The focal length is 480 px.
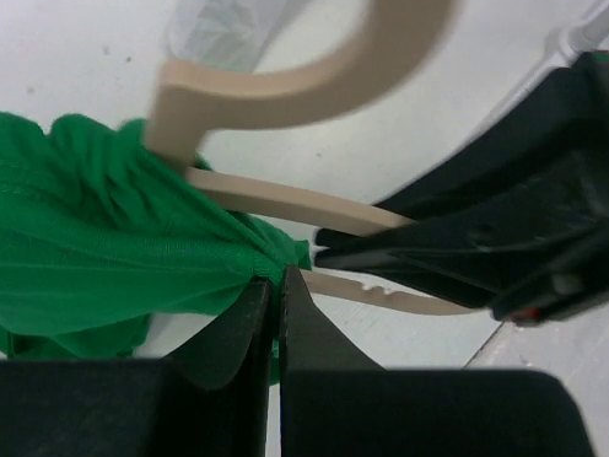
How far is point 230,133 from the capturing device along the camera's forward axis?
51.8 centimetres

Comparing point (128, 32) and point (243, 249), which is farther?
point (128, 32)

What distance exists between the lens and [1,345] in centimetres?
46.0

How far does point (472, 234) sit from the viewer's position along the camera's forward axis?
0.17 m

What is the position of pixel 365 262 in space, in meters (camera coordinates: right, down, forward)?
(0.027, 0.015, 0.212)

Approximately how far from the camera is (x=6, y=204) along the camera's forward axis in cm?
13.4

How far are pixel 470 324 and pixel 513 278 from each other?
0.35 metres

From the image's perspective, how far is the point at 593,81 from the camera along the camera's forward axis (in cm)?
14.9

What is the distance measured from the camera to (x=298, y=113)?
0.373 feet

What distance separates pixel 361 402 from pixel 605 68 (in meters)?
0.16

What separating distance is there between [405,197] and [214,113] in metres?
0.10

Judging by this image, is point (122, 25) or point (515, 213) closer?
point (515, 213)

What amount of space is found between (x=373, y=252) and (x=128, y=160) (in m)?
0.10

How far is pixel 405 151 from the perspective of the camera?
53.1cm

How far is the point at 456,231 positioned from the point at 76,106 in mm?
468

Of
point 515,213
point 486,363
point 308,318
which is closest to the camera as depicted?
point 308,318

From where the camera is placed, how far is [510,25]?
554 mm

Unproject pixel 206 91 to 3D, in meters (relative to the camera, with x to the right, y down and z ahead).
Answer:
(-0.022, -0.032, 0.109)

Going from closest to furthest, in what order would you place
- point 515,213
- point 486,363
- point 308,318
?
1. point 308,318
2. point 515,213
3. point 486,363

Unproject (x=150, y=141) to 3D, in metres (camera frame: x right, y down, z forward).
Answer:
(-0.043, -0.024, 0.133)

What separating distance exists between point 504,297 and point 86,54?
1.636 ft

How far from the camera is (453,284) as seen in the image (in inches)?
8.57
